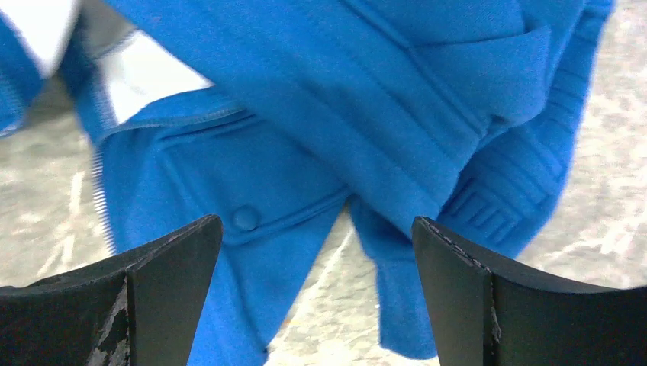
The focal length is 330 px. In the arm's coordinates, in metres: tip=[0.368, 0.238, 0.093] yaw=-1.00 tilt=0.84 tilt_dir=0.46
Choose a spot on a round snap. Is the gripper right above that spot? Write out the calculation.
Round snap: at (246, 215)
Going straight down, the gripper lands at: (308, 206)
Offset right in the image ≈ -0.038 m
Offset up in the image ≈ -0.003 m
Image right, in the arm's axes = (cos(yaw), sin(yaw)) = (cos(-1.00), sin(-1.00)) = (0.540, -0.841)
Image up, in the arm's axes = (-sin(yaw), cos(yaw)) = (0.841, 0.540)
Move = offset right · image right + offset up · image up = -0.038 · (0.540, -0.841) + (-0.003) · (0.841, 0.540) = (-0.023, 0.030) m
New position = tip + move = (0.368, 0.238) + (-0.023, 0.030) = (0.345, 0.268) m
Length of the move = √((-0.023)² + 0.030²) = 0.038 m
Lined up (within 0.02 m)? 0.038 ≥ 0.02, so no
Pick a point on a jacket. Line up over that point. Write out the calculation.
Jacket: at (441, 126)
Going straight down, the gripper lands at: (308, 206)
Offset right in the image ≈ 0.069 m
Offset up in the image ≈ 0.048 m
Image right, in the arm's axes = (cos(yaw), sin(yaw)) = (cos(-1.00), sin(-1.00)) = (0.540, -0.841)
Image up, in the arm's axes = (-sin(yaw), cos(yaw)) = (0.841, 0.540)
Move = offset right · image right + offset up · image up = 0.069 · (0.540, -0.841) + 0.048 · (0.841, 0.540) = (0.078, -0.032) m
New position = tip + move = (0.368, 0.238) + (0.078, -0.032) = (0.446, 0.206) m
Length of the move = √(0.078² + (-0.032)²) = 0.084 m
Lined up to begin with (within 0.02 m)? 0.084 ≥ 0.02, so no
